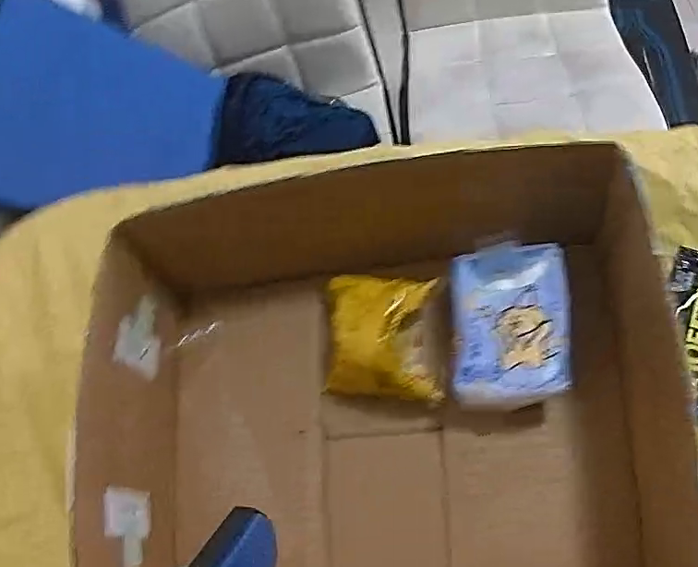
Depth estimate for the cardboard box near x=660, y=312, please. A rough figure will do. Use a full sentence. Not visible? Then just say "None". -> Relative to the camera, the cardboard box near x=660, y=312 sits at a depth of 236mm.
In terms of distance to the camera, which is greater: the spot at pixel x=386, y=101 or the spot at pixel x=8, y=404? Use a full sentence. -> Of the two, the spot at pixel x=386, y=101 and the spot at pixel x=8, y=404, the farther is the spot at pixel x=386, y=101.
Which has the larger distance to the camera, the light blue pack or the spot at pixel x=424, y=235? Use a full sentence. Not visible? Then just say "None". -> Given the light blue pack and the spot at pixel x=424, y=235, the farther one from the lens is the spot at pixel x=424, y=235.
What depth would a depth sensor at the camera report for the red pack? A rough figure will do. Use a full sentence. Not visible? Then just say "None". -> None
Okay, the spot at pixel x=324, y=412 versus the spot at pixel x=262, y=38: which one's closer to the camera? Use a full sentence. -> Looking at the spot at pixel x=324, y=412 and the spot at pixel x=262, y=38, the camera sits closer to the spot at pixel x=324, y=412.
